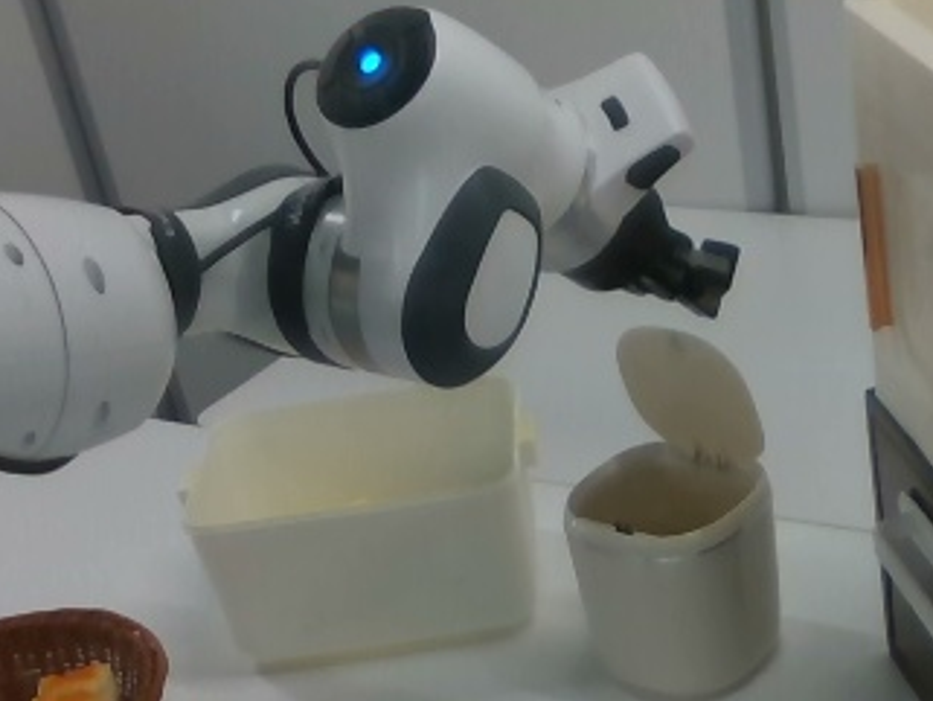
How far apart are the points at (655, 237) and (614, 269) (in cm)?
3.1
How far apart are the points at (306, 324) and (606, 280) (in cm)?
20.0
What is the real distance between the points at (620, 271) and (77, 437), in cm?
40.1
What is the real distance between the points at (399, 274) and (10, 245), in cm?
22.8
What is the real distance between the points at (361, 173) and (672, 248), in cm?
23.9
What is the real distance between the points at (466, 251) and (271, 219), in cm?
11.5
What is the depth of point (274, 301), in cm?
91.1
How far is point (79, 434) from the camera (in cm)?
70.7
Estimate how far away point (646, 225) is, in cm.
102.0
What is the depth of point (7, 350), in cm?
66.0
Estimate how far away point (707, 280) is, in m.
1.07
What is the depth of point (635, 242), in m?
1.02
